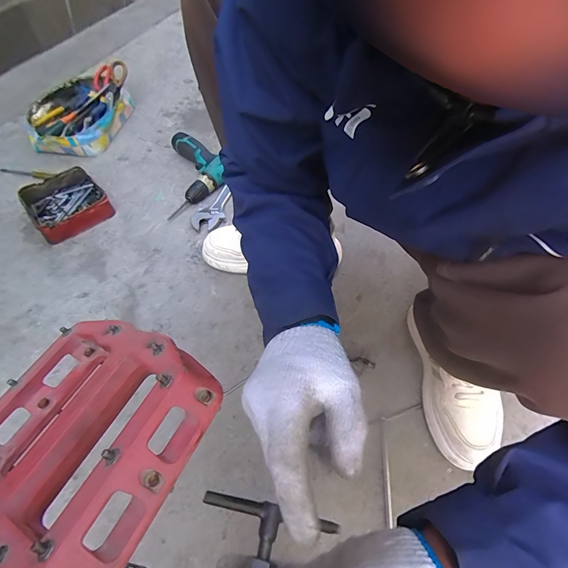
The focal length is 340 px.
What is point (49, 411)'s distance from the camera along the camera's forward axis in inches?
6.90

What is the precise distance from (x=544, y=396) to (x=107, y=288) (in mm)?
693

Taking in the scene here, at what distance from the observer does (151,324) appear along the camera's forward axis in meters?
0.64

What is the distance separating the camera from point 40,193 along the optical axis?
2.560 feet

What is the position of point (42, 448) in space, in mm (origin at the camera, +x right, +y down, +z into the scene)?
(-99, 67, 141)

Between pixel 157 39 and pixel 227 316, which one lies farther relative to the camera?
pixel 157 39

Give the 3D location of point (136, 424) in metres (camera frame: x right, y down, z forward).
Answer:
(-0.057, 0.054, 0.134)

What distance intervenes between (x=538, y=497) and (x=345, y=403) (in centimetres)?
13.0

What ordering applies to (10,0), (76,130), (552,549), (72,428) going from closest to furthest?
(72,428) → (552,549) → (76,130) → (10,0)

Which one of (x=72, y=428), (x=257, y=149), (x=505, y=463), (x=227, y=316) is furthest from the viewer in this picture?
(x=227, y=316)

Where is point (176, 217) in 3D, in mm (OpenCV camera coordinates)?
(-244, -151, 784)

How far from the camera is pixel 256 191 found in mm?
364

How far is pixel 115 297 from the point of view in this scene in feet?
2.19

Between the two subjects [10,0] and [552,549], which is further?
[10,0]

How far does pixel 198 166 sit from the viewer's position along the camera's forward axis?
0.84m

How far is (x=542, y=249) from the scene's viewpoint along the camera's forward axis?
0.609ft

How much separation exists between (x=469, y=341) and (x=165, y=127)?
3.233ft

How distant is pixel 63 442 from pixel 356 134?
24.6cm

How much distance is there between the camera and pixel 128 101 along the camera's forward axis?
0.97 meters

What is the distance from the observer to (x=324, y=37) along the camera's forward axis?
0.20 meters

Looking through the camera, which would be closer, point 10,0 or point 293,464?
point 293,464

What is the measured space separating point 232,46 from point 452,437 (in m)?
0.55

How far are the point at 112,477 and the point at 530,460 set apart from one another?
261 mm
